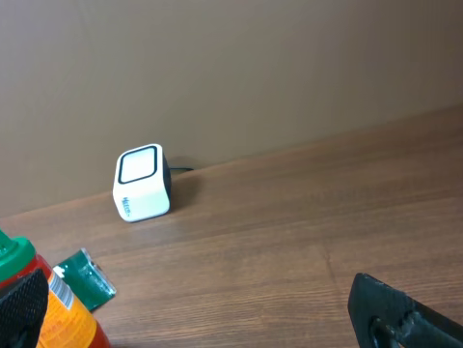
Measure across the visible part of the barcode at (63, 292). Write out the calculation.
Actual span ≈ 2.6 cm
Edge pixels: (51, 279), (73, 303)
Span in the image = √((73 − 51)² + (303 − 279)²) = 33 px
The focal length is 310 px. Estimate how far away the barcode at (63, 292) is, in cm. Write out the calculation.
Distance from the camera = focal length × actual span / span in the image = 310 × 2.6 / 33 = 24.4 cm
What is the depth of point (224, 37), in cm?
52.5
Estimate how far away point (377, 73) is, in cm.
53.2
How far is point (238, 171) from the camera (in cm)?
57.8
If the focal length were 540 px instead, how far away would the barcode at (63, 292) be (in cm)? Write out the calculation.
Distance from the camera = focal length × actual span / span in the image = 540 × 2.6 / 33 = 42.5 cm
